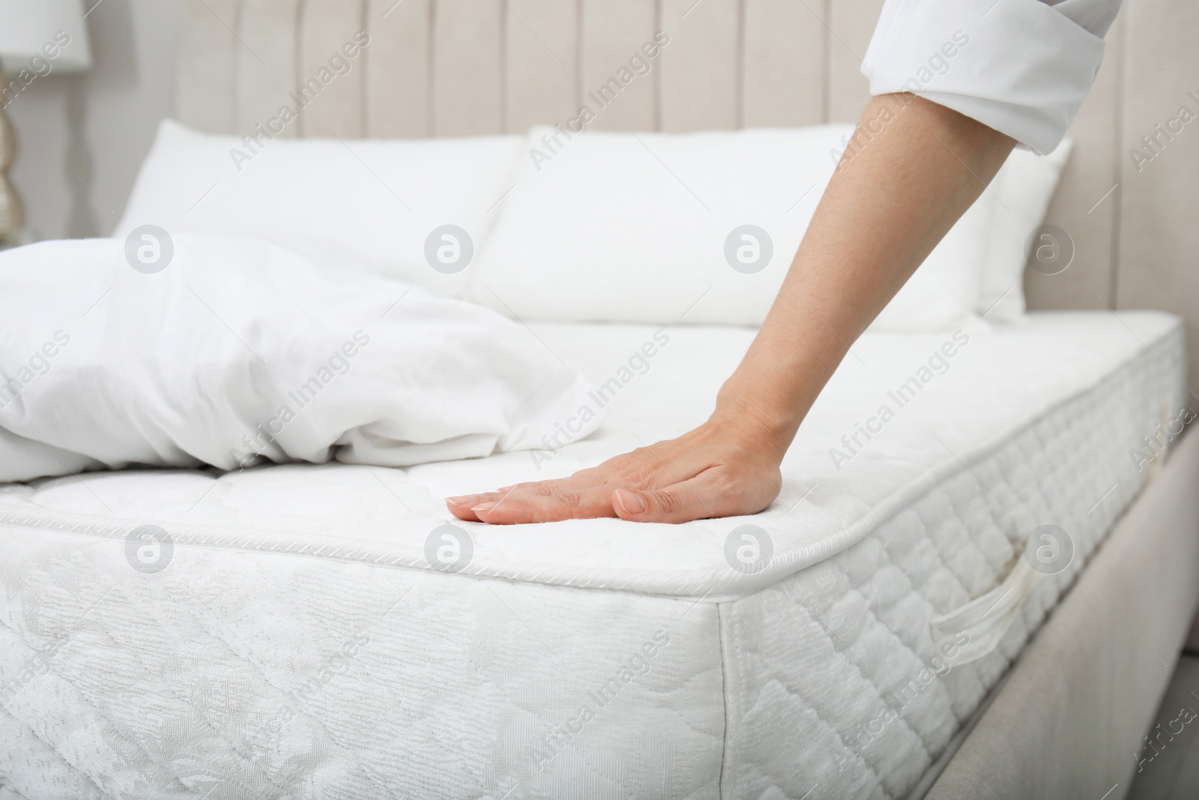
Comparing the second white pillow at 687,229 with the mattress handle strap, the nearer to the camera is the mattress handle strap.
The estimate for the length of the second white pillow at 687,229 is 0.6 metres.
